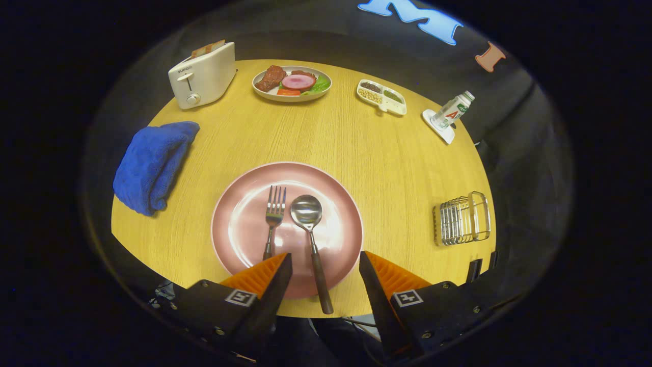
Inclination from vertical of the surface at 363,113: 90°
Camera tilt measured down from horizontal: 65°
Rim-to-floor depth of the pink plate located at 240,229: 0.024 meters
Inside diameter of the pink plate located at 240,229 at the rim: 0.190 meters
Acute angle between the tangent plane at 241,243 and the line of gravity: 83°
